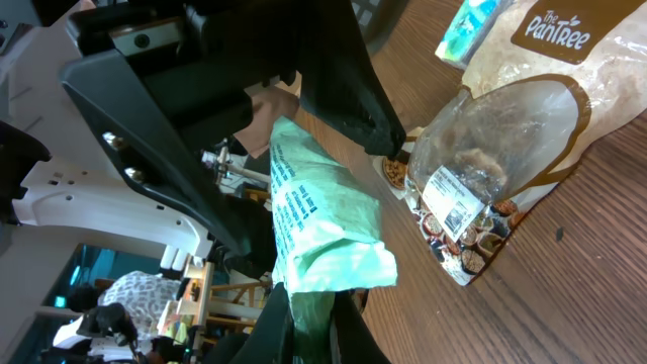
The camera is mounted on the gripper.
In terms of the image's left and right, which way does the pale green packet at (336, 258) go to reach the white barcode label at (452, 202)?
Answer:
right
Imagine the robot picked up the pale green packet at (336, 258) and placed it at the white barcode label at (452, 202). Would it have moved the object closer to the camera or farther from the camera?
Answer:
farther
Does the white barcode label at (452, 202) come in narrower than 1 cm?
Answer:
no
